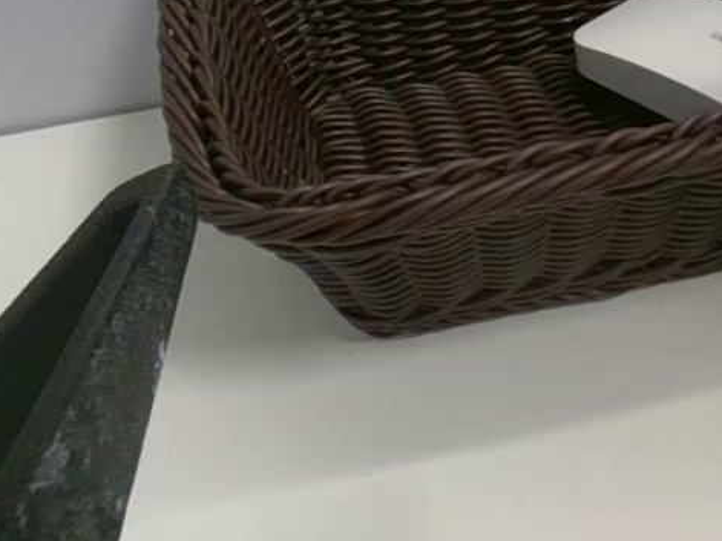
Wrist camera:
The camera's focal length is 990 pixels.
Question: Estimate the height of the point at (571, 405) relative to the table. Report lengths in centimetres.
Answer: 0.0 cm

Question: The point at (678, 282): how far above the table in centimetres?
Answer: 0.0 cm

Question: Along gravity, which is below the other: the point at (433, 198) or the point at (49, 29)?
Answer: the point at (49, 29)

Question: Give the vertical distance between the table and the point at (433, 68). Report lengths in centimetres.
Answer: 1.7 cm

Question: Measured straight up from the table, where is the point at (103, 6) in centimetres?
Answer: 5.7 cm

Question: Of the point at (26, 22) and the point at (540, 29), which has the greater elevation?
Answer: the point at (26, 22)

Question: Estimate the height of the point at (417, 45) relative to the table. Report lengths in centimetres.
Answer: 2.8 cm

